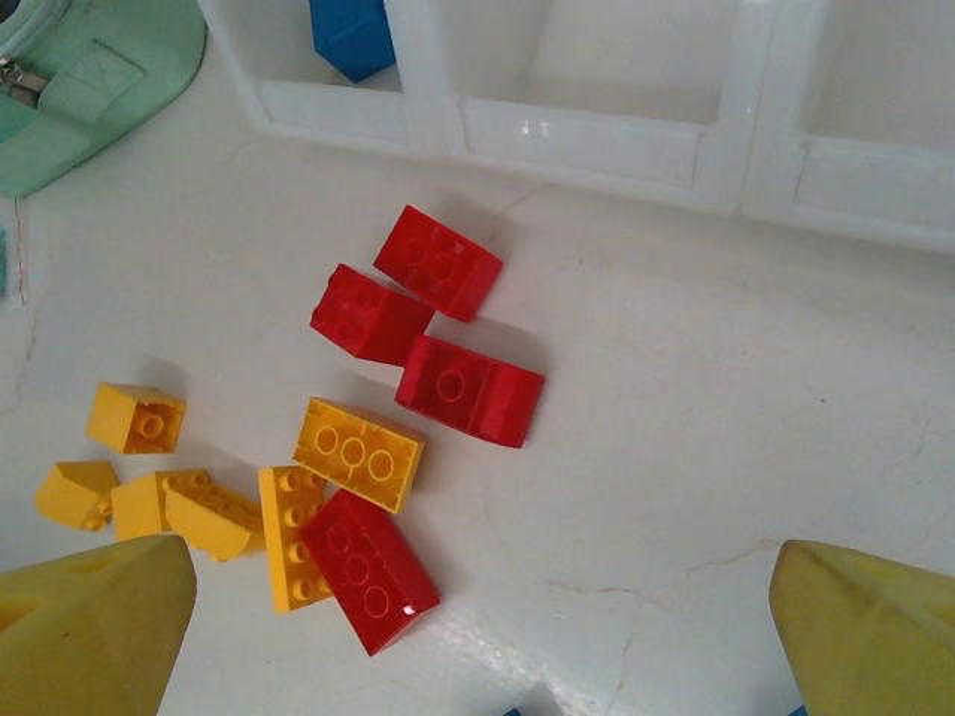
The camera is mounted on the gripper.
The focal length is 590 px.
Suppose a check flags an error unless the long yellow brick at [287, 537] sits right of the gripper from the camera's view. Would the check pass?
no
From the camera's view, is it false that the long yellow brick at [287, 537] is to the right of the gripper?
yes
